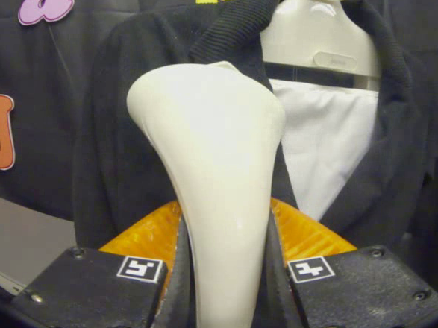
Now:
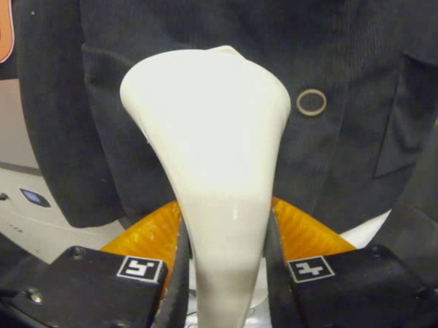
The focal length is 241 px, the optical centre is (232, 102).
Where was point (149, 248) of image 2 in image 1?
on the gripper
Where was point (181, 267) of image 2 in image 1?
on the gripper
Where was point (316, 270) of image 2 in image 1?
on the gripper
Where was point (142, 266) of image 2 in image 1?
on the gripper
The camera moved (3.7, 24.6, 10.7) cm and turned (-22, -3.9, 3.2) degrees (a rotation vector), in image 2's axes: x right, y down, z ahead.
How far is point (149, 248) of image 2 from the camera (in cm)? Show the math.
Same point in image 1: it moves with the camera, so can't triangulate
Depth ≈ 8.0 cm
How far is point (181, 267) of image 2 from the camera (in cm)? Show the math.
Same point in image 1: it moves with the camera, so can't triangulate
Depth ≈ 7.0 cm
